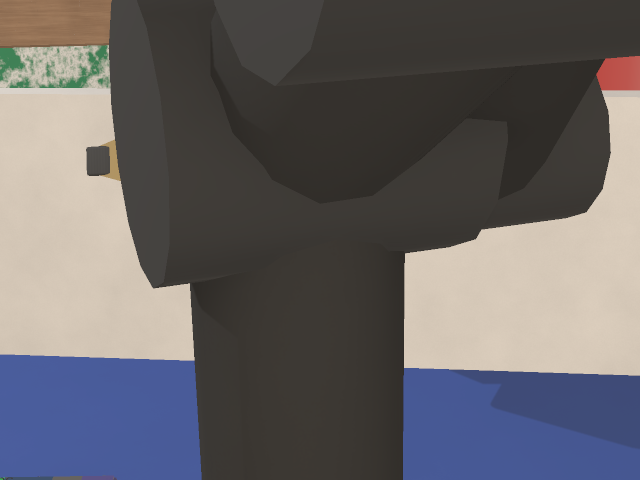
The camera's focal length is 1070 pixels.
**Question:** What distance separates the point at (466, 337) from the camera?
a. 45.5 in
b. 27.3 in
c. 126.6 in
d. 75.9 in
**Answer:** b.

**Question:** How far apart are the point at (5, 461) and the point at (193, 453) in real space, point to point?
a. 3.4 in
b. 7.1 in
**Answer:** a.

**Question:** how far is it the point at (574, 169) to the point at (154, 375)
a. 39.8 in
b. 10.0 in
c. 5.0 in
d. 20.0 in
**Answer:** b.

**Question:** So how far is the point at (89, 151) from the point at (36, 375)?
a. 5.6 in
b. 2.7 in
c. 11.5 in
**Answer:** a.

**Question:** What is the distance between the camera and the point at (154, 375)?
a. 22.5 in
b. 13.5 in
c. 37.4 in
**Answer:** a.

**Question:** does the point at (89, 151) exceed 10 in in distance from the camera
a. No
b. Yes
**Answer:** b.

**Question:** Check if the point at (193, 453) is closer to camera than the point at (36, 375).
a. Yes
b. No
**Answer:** a.

